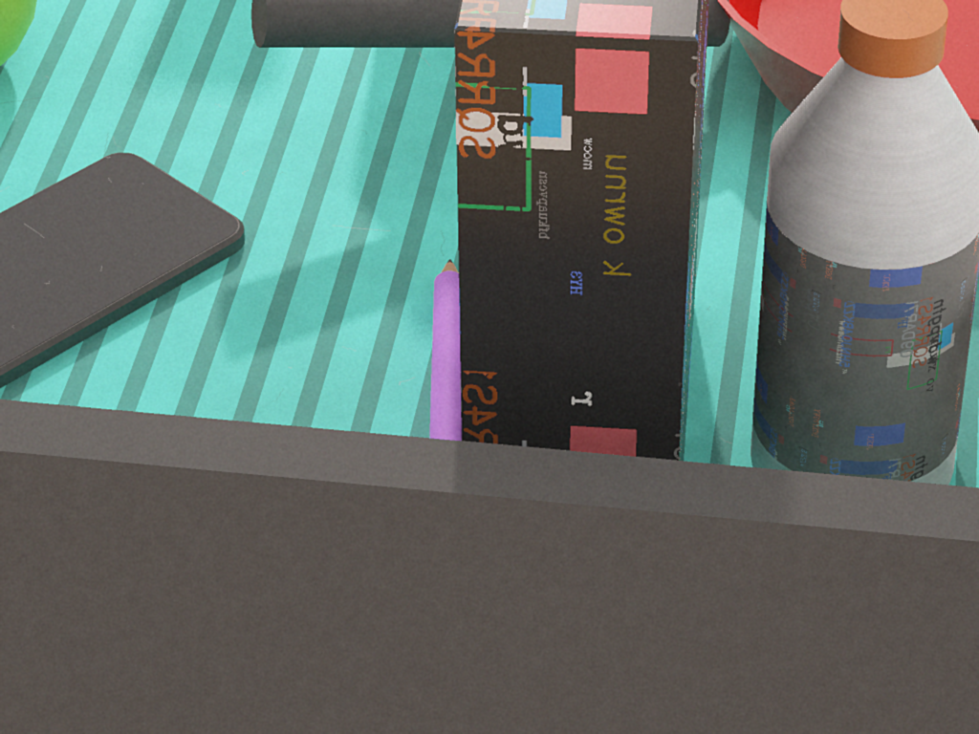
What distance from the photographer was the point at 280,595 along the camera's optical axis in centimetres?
77.2

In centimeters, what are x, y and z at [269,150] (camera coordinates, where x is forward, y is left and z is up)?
(106.2, 8.0, 7.8)

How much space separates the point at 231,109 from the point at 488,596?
368mm

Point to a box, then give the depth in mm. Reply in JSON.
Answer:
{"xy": [578, 220], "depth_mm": 759}

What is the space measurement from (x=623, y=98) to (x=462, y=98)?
41 mm

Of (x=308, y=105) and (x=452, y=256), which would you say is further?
(x=308, y=105)

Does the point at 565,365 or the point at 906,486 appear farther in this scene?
the point at 565,365

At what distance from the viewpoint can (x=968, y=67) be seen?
109.3 cm

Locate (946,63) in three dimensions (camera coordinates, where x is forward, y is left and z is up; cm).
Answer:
(109.5, -17.0, 11.3)

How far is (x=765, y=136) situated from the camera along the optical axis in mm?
1067

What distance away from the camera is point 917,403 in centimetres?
87.9

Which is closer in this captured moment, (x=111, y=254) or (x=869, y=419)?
(x=869, y=419)

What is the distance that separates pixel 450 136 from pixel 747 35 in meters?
0.113

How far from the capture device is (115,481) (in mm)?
755

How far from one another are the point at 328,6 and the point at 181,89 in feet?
0.345

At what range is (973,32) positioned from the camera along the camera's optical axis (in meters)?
1.112

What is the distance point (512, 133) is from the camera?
0.744 meters

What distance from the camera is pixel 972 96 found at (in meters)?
1.079
